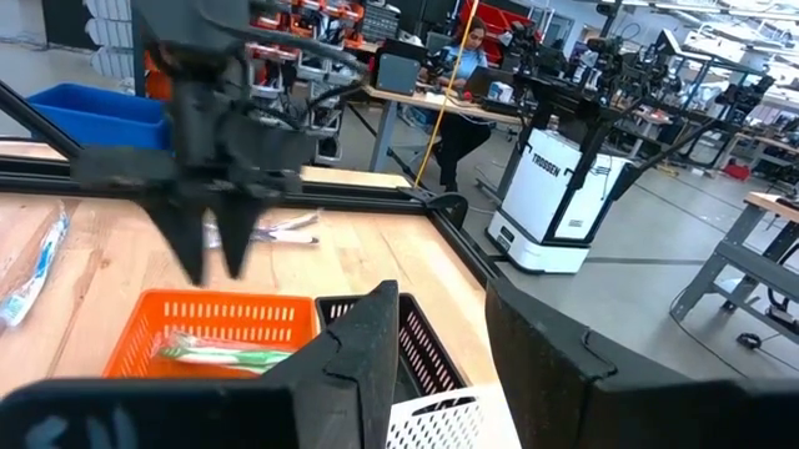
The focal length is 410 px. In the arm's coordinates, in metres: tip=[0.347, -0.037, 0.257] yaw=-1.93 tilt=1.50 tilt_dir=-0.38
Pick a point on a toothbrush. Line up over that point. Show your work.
Toothbrush: at (220, 353)
Spot straight below the gripper: below the picture
Gap right in the picture: about -0.121 m
Gap up in the picture: about 0.174 m
Picture right, in the arm's axes = (cos(yaw), sin(yaw)) = (cos(-1.93), sin(-1.93)) = (-0.352, -0.936)
Picture up, in the arm's axes = (-sin(yaw), cos(yaw)) = (0.936, -0.352)
Move = gap right * picture right + gap up * picture up = -0.121 * (-0.352, -0.936) + 0.174 * (0.936, -0.352) = (0.205, 0.052) m
Target = tip + move = (0.347, -0.037) + (0.205, 0.052) = (0.552, 0.015) m
Length of the move = sqrt(0.205^2 + 0.052^2) = 0.211 m
Already lined up (within 0.02 m)? 0.211 >= 0.02, so no
